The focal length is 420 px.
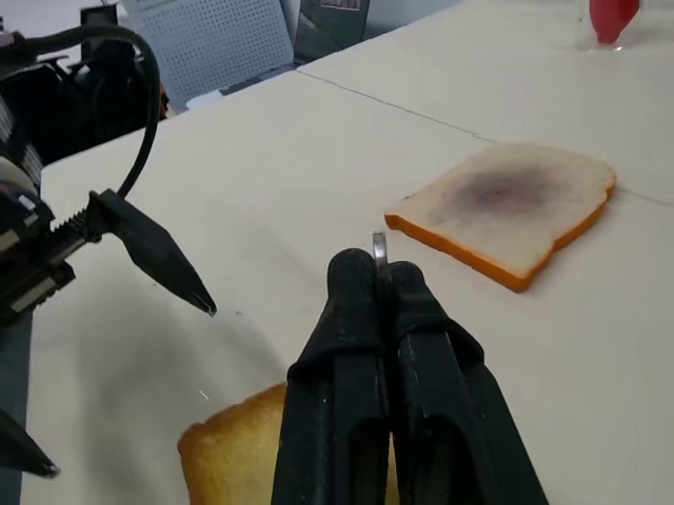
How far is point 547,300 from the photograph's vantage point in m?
0.22

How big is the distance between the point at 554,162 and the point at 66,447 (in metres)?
0.35

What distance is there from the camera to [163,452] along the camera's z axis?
0.651ft

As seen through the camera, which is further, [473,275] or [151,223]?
[473,275]

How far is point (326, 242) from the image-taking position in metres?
0.30

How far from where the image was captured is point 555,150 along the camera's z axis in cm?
30.3

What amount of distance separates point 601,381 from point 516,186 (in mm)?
143

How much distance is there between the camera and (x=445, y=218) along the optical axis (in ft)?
0.89

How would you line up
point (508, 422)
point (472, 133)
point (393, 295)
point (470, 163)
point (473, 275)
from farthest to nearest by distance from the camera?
point (472, 133) → point (470, 163) → point (473, 275) → point (393, 295) → point (508, 422)

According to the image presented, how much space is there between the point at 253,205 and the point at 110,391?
18.1cm

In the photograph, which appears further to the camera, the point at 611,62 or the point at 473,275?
the point at 611,62

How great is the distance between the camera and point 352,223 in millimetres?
306

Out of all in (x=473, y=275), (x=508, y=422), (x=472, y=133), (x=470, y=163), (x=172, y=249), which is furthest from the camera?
(x=472, y=133)

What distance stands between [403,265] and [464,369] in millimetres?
30

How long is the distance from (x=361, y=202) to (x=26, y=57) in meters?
0.23

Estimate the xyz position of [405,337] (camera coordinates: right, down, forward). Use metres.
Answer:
(0.012, 0.014, 0.068)

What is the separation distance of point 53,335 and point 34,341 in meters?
0.01

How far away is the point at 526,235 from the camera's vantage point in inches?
9.58

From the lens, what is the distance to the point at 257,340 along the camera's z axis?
239mm

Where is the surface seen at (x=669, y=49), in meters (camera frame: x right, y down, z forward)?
(0.342, -0.206, 0.415)

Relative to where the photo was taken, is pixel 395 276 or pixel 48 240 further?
pixel 48 240

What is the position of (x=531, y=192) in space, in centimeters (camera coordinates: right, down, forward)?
(13.2, -4.0, 27.2)

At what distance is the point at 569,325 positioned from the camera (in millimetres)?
204
